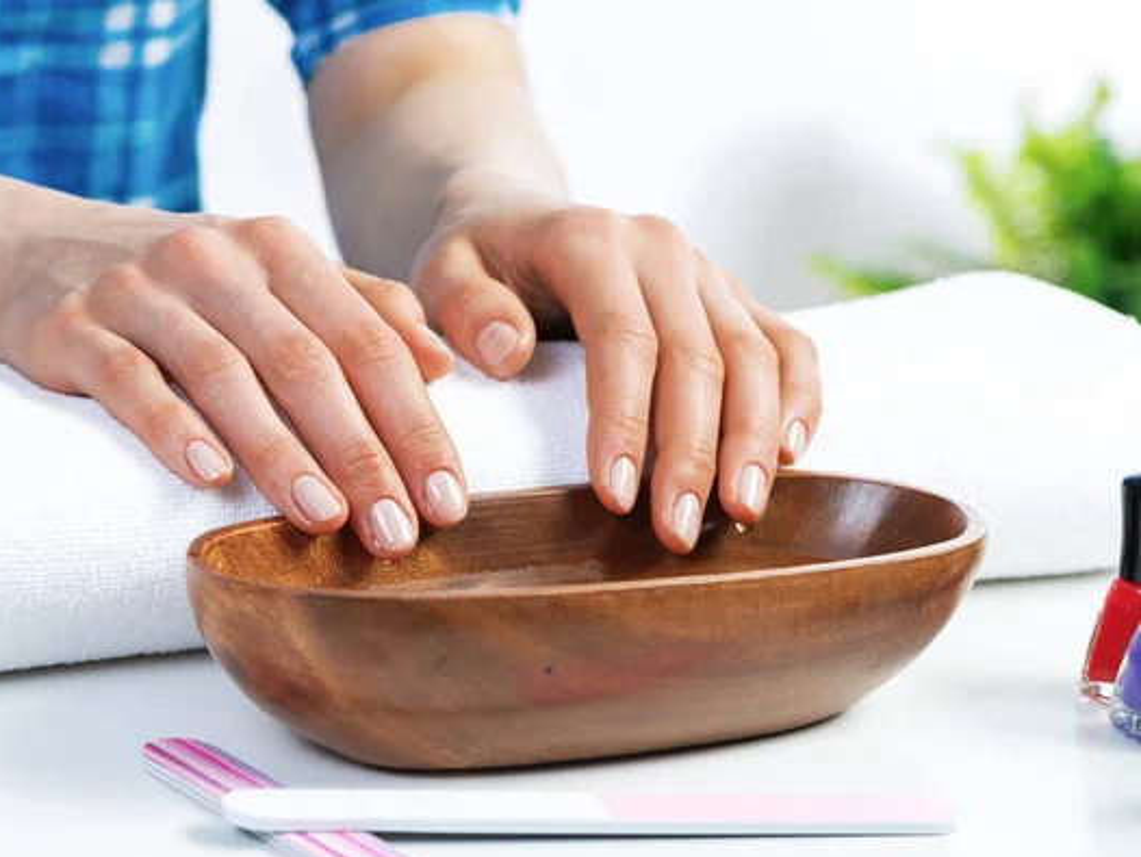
> Estimate the real-world distance between the nail file located at (x=575, y=810) and the wooden bowl located at (x=580, y=623).
1.8 inches or so.
> Depth of the wooden bowl located at (x=580, y=623) from the viewer?
Around 24.6 inches.
> What is the maximum extent of the wooden bowl located at (x=580, y=623)?
It comes to about 7.4 inches.
> Okay, and how long is the nail file located at (x=575, y=810)?
Around 6.9 inches long.
